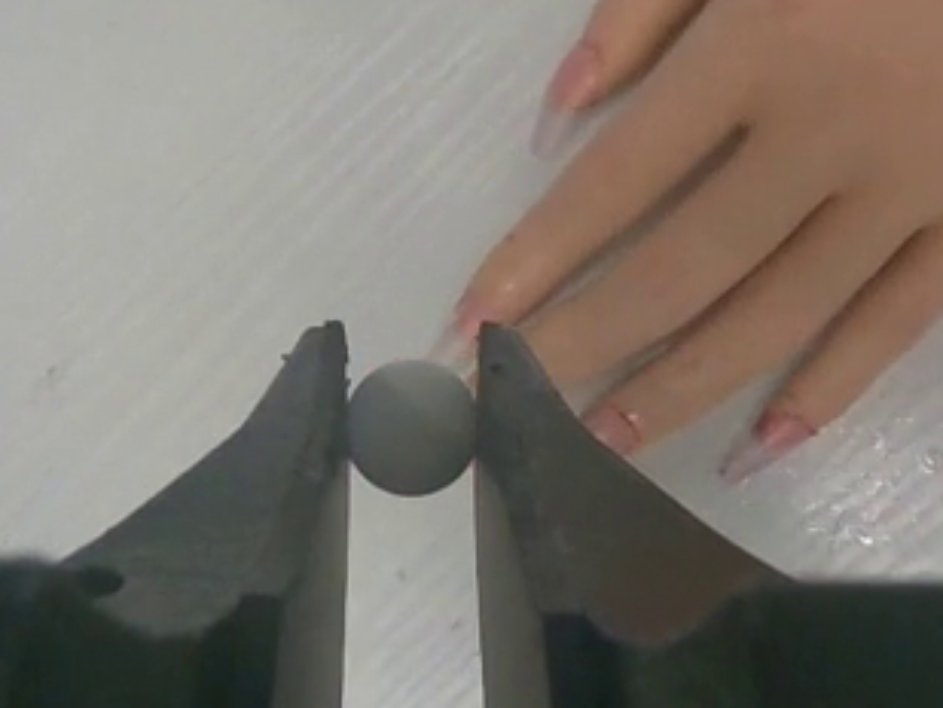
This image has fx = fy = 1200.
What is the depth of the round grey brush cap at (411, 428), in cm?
13.4
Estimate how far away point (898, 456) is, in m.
0.224
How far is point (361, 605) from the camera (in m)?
0.246
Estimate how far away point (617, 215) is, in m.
0.220
